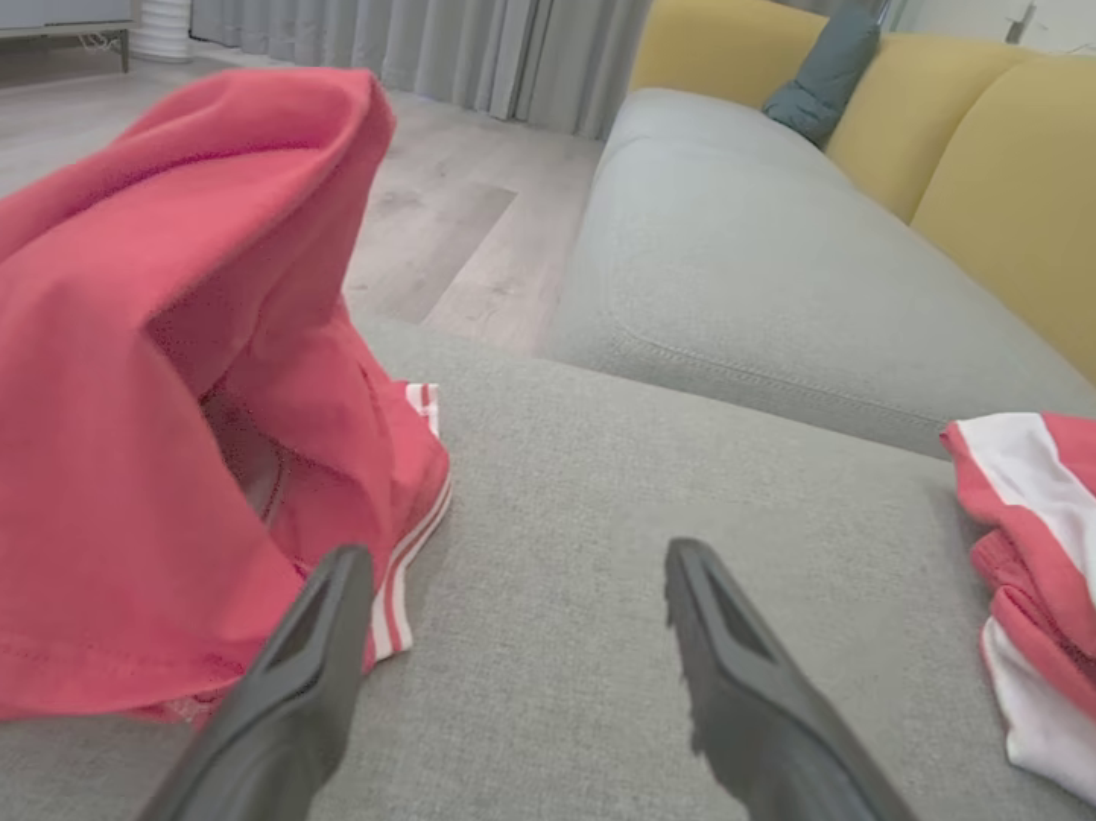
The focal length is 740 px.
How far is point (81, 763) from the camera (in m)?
0.194
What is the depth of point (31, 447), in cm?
15.9
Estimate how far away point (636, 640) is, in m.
0.260
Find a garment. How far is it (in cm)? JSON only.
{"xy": [139, 432], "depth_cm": 14.7}
